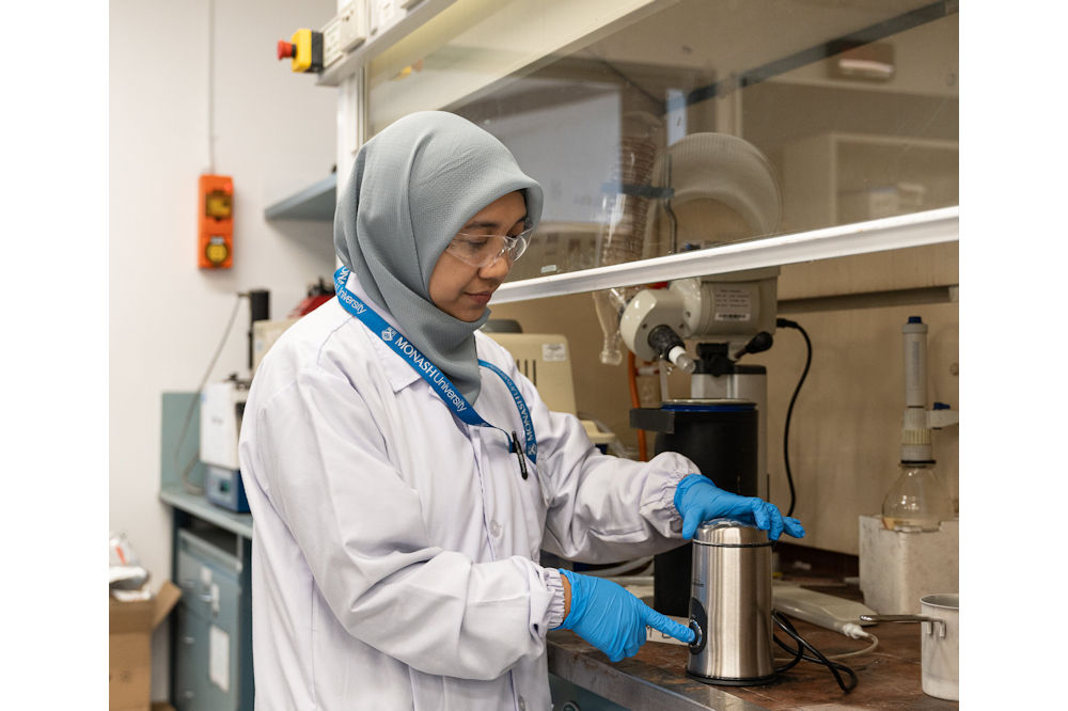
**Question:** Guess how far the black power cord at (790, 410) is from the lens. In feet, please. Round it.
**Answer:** 8

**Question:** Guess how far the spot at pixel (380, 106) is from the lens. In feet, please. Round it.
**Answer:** 8

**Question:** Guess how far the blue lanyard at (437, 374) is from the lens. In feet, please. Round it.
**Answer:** 6

